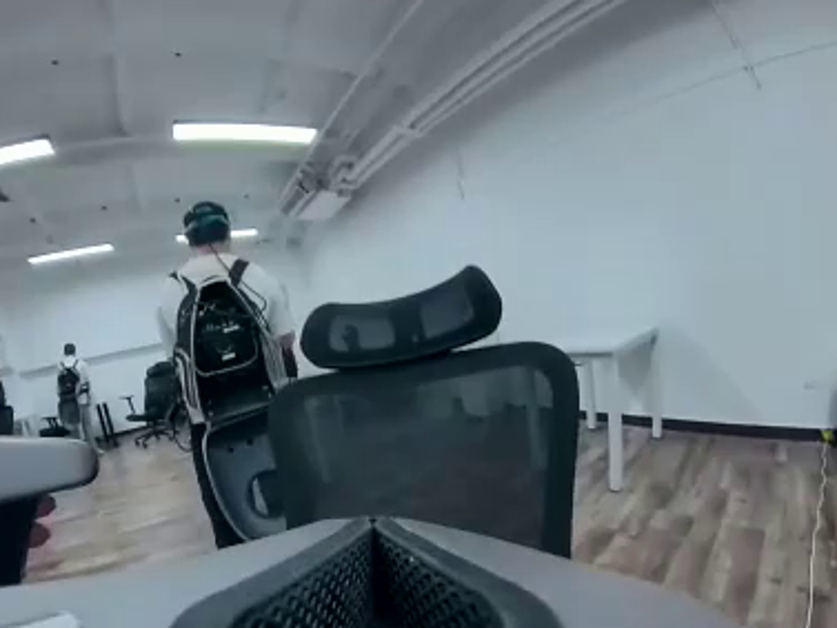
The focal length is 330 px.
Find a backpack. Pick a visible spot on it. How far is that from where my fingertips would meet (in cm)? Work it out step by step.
Where the fingertips would meet: at (353, 502), depth ≈ 10.7 cm
Backpack: at (225, 351), depth ≈ 105.3 cm
Ahead = object depth − fingertip depth = 105.3 − 10.7 = 94.6 cm
Right of the fingertips ≈ -48.5 cm
Down from the fingertips ≈ -2.9 cm
Distance = √(ahead² + right² + down²) = √(94.6² + (-48.5)² + (-2.9)²) = 106.3 cm
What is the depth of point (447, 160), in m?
3.076
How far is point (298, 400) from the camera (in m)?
0.614
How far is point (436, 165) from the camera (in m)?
3.208
